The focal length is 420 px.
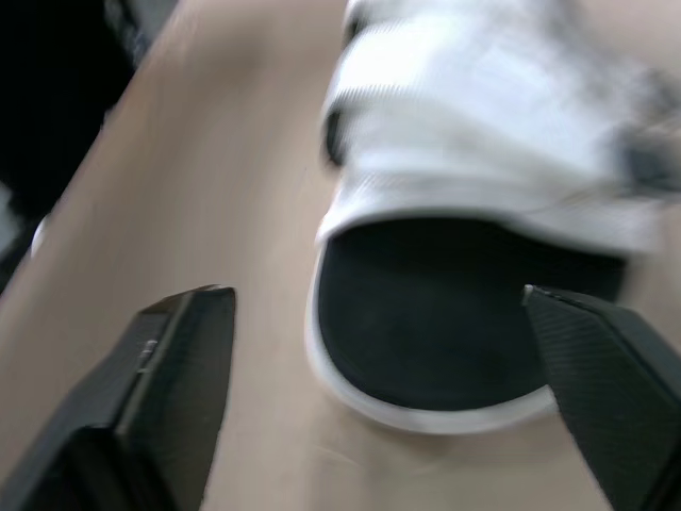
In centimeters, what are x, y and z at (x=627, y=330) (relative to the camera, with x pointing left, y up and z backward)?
(-4.9, -1.3, -6.9)

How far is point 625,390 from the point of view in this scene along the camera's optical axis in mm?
66

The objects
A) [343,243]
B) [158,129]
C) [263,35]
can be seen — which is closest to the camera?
[343,243]

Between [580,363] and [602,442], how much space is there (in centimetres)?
1.4

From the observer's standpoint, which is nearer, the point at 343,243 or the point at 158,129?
the point at 343,243

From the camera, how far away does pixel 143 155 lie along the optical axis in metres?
0.182

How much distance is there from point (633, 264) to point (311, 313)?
95 mm

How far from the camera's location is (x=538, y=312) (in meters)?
0.093

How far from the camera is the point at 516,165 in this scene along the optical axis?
0.105 meters

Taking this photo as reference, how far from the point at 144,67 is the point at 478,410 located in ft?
0.757

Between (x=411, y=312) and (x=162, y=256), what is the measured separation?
0.300ft

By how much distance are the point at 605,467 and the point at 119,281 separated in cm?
14.6

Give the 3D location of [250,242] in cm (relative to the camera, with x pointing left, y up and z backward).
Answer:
(3.2, 0.4, -15.3)

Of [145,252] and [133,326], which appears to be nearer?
[133,326]

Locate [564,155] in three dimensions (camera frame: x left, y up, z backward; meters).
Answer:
(-0.055, 0.024, -0.101)

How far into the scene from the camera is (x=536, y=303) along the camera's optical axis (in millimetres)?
94

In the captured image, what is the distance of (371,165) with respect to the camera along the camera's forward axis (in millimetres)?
114

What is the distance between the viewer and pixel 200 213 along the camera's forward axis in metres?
0.162

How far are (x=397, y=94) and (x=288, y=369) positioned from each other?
0.271 feet

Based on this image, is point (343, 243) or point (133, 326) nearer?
point (133, 326)

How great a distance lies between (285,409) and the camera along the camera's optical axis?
117mm

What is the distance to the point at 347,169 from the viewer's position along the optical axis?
0.120 meters

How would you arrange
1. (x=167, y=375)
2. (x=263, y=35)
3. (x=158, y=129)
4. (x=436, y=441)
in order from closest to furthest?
(x=167, y=375), (x=436, y=441), (x=158, y=129), (x=263, y=35)
